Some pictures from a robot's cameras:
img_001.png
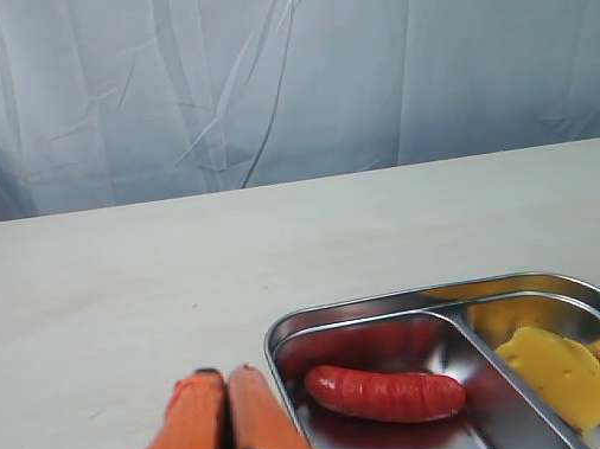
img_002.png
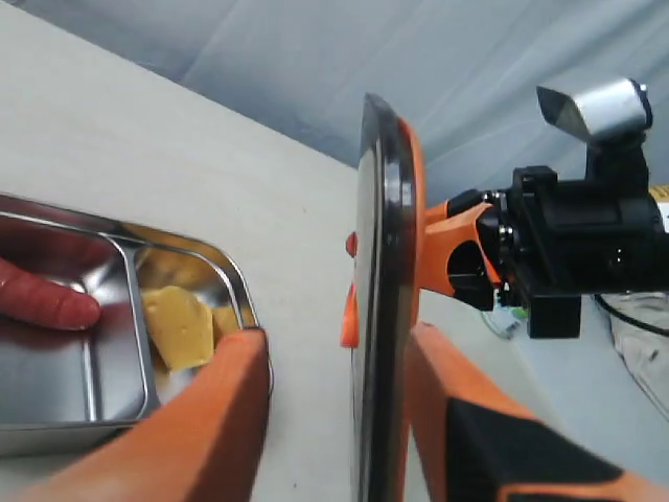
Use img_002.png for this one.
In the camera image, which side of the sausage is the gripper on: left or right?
right
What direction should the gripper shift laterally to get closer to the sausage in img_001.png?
right
